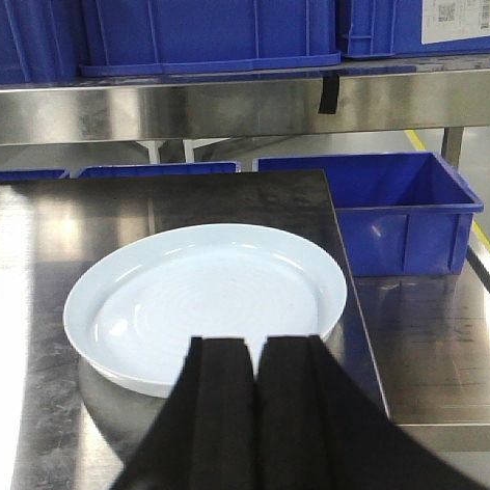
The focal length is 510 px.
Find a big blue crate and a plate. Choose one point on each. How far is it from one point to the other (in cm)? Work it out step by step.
Big blue crate: pixel (136, 36), depth ≈ 67.4 cm
Plate: pixel (254, 282), depth ≈ 38.7 cm
Difference in the image plane ≈ 32.9 cm
Depth difference = 67.4 - 38.7 = 28.7 cm
Total distance = sqrt(difference in the image plane^2 + depth difference^2) = sqrt(32.9^2 + 28.7^2) = 43.7 cm
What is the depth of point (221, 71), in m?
0.673
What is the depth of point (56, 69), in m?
0.622
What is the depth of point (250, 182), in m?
0.568
